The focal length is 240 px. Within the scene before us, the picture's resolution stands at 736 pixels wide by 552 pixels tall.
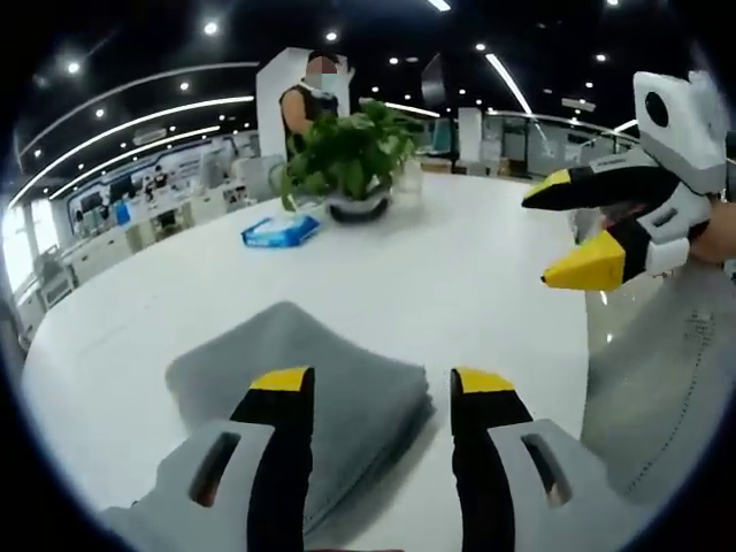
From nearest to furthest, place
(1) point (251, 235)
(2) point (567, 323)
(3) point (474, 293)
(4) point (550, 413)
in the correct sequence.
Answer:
(4) point (550, 413) < (2) point (567, 323) < (3) point (474, 293) < (1) point (251, 235)

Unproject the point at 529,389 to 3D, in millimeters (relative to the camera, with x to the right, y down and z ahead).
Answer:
(137, 109, 169)

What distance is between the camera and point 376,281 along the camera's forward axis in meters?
0.359

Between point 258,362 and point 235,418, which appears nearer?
point 235,418

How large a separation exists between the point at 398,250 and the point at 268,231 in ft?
0.958

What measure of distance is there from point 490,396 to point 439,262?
332mm

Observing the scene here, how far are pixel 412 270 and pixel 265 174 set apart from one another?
2160 millimetres

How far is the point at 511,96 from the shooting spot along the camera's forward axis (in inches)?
163.83

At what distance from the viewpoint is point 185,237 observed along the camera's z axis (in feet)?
2.298

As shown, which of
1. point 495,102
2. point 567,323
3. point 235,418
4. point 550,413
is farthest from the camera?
point 495,102

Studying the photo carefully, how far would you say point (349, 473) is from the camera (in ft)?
0.349

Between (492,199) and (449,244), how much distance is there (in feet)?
1.788

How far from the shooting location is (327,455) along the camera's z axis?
0.115 m

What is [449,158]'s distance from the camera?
6.240 feet

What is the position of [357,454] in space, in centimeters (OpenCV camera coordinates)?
(-1.3, 11.5, 11.8)

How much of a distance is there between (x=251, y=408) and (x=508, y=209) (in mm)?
841

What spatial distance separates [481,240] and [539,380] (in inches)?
13.85

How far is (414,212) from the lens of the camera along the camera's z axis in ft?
2.266

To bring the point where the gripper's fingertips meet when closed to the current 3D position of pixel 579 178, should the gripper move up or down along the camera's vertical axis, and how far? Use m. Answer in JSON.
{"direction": "up", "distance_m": 0.114}

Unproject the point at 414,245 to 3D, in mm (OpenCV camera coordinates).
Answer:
(72, -45, 473)

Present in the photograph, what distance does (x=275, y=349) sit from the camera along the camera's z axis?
0.633 feet

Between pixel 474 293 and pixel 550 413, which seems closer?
pixel 550 413

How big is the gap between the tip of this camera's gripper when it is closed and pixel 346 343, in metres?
0.085

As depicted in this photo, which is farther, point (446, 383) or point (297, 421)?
point (446, 383)

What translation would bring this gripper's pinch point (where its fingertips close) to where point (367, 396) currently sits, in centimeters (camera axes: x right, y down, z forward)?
(-0.5, 4.0, 3.2)

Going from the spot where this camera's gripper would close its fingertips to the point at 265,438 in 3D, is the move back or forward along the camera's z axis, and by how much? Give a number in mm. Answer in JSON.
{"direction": "back", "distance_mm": 69}

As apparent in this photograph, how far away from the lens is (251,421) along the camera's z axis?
0.206 ft
